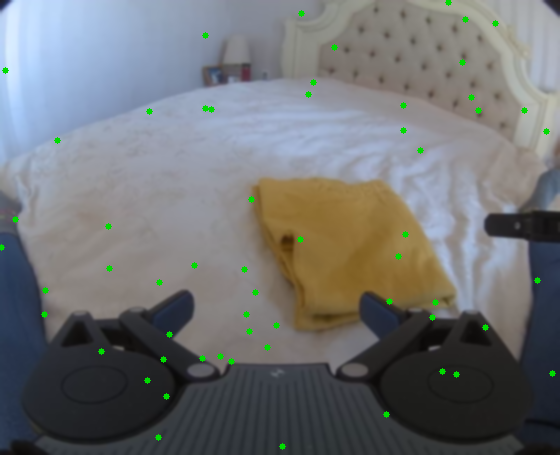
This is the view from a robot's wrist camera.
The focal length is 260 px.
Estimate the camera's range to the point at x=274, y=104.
74.8 cm
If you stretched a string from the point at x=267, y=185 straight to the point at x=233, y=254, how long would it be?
13.1 cm
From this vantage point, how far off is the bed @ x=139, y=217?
30.1 cm
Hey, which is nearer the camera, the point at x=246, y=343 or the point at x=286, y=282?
the point at x=246, y=343
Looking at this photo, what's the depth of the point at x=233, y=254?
28.7 cm
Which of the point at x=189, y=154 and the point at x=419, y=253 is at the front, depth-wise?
the point at x=419, y=253
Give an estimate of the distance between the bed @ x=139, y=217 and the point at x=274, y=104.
61.5 cm
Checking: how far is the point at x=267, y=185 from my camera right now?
37.2 cm
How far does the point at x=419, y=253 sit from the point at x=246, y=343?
22.0 cm
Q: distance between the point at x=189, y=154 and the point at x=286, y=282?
32.6 cm
